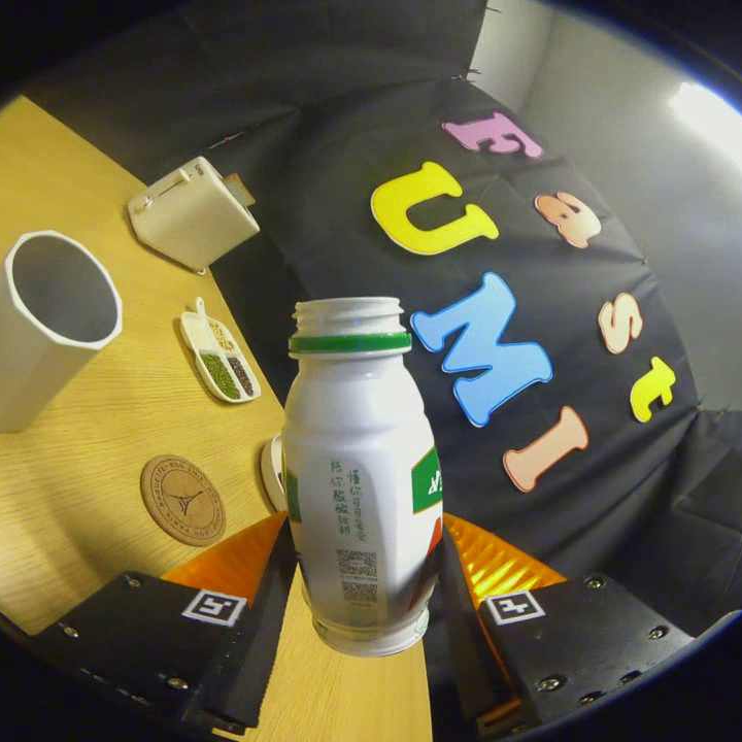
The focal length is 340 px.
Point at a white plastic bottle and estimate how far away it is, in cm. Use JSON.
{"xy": [362, 483], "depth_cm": 8.7}
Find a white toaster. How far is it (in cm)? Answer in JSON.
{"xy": [193, 213], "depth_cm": 43.1}
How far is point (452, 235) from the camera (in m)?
0.75
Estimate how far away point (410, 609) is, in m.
0.10
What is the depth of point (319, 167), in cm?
74.1
